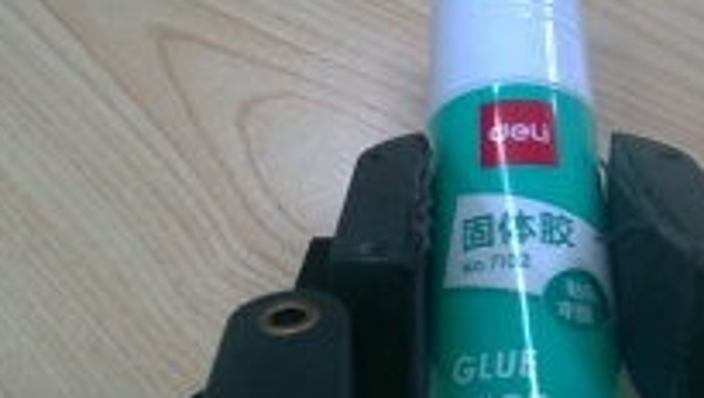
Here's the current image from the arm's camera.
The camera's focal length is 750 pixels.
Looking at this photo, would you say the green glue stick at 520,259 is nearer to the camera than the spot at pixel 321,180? Yes.
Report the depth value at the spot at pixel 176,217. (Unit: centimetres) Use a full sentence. Along the camera's viewing axis, the spot at pixel 176,217 is 13.5 centimetres out.
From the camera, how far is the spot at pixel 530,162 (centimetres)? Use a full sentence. The range from the camera to the spot at pixel 530,162 is 9.2 centimetres.
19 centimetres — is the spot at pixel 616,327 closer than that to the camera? Yes.
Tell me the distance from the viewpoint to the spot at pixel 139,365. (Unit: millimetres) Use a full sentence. Measured from the camera, the spot at pixel 139,365 is 123 millimetres away.
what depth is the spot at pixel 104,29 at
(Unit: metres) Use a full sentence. Measured from the camera, the spot at pixel 104,29 is 0.163 metres away.
